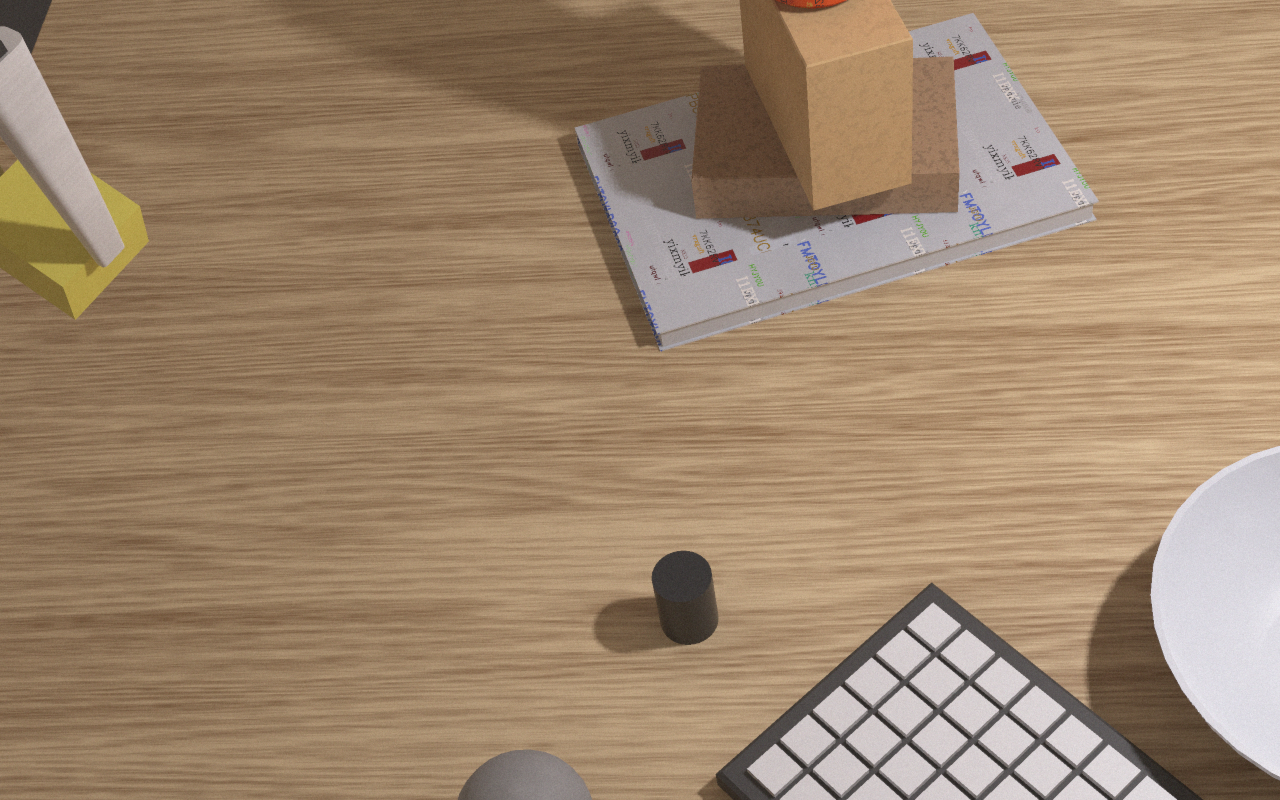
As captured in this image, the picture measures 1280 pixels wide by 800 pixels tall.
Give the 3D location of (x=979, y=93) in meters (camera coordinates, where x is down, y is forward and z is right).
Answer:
(-0.167, 0.944, 0.185)

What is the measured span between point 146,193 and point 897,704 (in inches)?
21.02

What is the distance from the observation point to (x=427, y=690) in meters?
0.771

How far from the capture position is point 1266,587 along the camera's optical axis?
747 mm

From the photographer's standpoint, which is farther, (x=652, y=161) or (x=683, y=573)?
(x=652, y=161)

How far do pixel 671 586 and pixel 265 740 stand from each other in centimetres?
19.3

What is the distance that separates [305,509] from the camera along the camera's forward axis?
0.841 m

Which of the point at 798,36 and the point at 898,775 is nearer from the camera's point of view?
the point at 898,775

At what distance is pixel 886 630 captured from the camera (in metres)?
0.747

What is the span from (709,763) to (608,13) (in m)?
0.498

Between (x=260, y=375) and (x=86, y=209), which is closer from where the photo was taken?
(x=86, y=209)

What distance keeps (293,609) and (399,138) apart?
31.3 centimetres

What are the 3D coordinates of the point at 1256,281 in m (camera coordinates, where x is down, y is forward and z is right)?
(-0.059, 0.860, 0.305)

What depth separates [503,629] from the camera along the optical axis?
2.580ft

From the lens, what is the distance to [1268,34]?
967mm

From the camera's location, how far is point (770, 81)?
0.879 metres

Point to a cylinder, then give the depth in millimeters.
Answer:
(685,597), 743 millimeters

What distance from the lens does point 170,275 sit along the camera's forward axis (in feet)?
3.117
